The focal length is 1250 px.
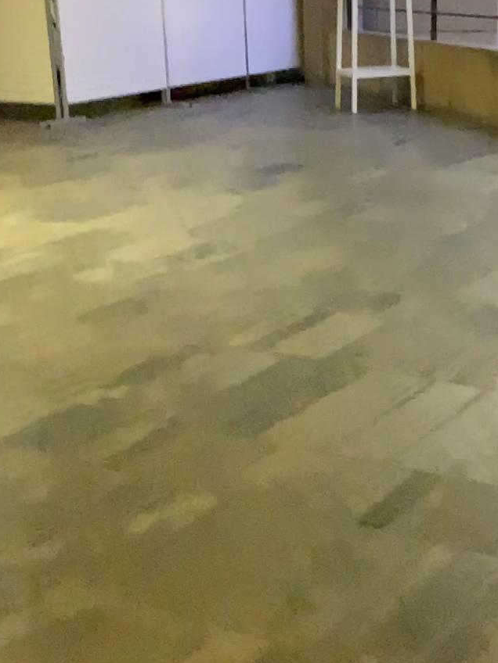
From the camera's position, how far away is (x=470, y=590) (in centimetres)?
217

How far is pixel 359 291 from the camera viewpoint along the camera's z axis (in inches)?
162

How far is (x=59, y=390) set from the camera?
3242mm

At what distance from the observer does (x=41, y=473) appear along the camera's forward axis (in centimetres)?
274

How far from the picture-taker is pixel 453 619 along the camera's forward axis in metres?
2.08

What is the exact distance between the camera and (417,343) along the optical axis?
11.6 ft

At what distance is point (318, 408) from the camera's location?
3.06m

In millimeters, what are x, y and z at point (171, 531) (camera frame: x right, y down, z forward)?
(-152, 393, 2444)

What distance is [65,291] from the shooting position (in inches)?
165

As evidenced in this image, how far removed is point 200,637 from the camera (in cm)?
206
